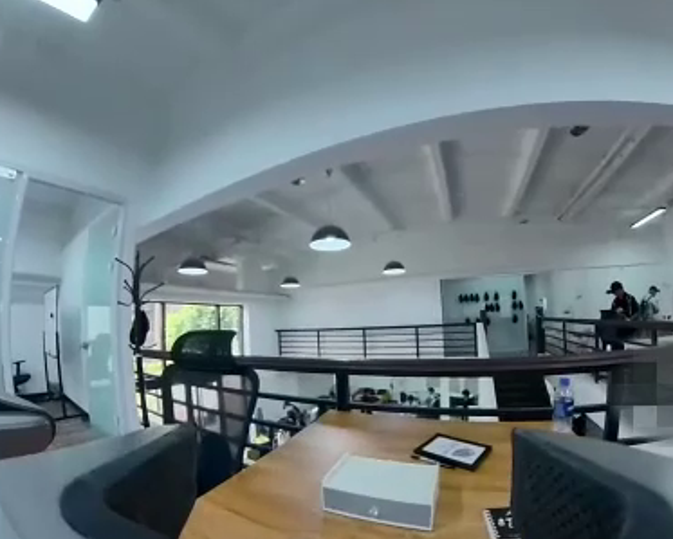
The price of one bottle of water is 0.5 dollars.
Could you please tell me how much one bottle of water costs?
0.5 dollars
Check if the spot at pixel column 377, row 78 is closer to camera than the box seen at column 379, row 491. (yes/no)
no
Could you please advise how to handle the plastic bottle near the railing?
Grip it gently around the body and keep it upright so it doesn't tip over.
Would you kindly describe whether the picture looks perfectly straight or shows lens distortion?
It shows curved, wide-angle distortion.
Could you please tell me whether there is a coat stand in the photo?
Yes, there is.
